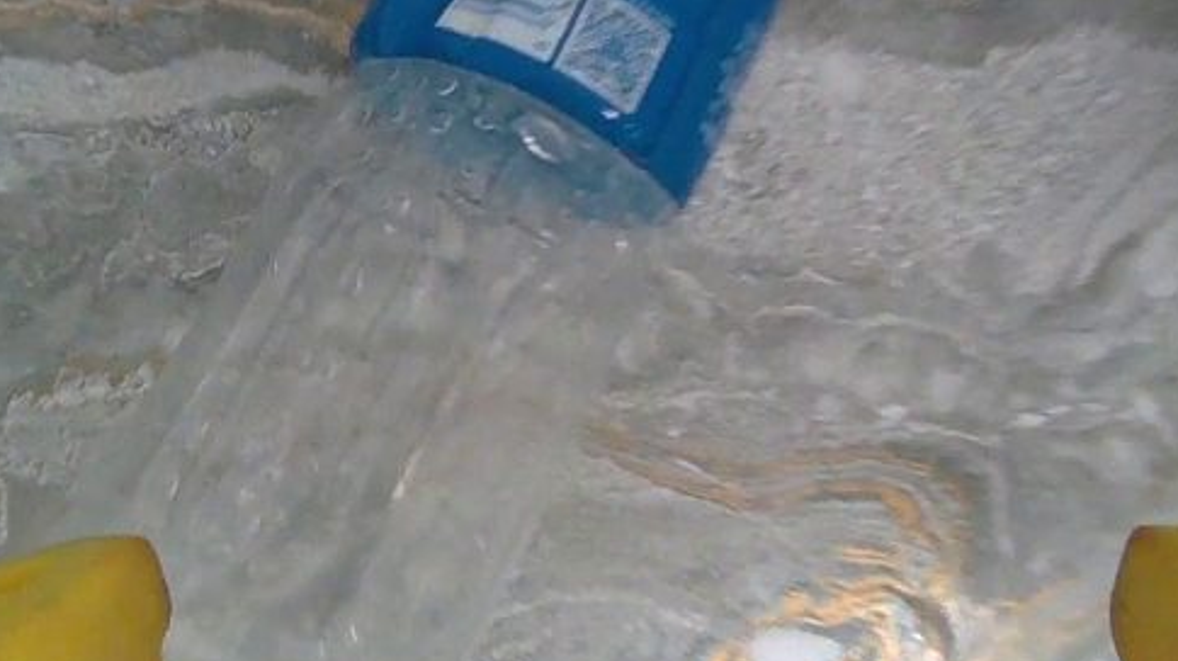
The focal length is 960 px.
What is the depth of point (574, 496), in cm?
19.1
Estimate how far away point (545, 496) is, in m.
0.19
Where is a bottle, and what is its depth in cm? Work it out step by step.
Pixel: (343, 453)
Endpoints: (324, 107), (644, 300)
Span in the image = √((644 - 324)² + (300 - 107)²) = 374 px
Real span ≈ 7.6 cm
Distance from the camera = focal length × real span / span in the image = 960 × 7.6 / 374 = 19.5 cm
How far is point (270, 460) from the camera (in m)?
0.18
